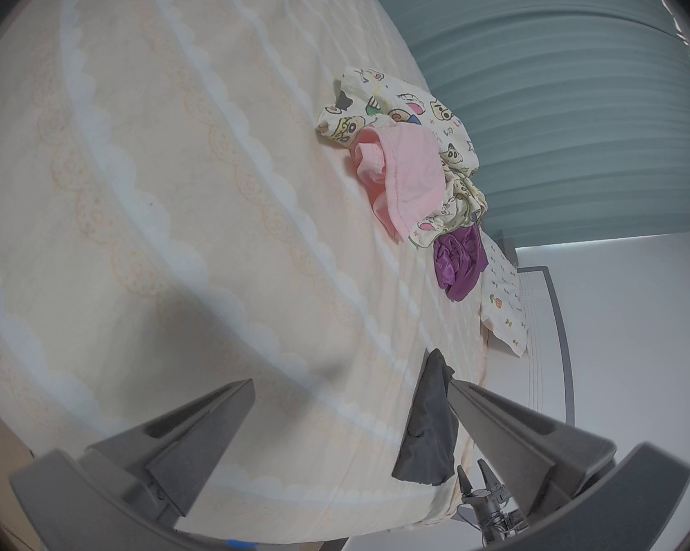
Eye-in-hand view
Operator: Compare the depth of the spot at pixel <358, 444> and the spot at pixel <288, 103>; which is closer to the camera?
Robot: spot at pixel <288, 103>
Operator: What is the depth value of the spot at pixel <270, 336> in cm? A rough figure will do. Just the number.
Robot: 12
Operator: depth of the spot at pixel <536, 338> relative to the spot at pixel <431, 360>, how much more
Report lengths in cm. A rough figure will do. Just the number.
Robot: 54
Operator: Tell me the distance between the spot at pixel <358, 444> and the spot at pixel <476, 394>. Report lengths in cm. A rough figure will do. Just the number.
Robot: 15
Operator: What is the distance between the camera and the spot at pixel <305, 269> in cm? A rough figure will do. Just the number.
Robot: 15
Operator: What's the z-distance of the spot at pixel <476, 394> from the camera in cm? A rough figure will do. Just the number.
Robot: 7
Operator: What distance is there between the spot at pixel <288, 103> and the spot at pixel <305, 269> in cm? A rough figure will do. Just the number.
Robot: 14
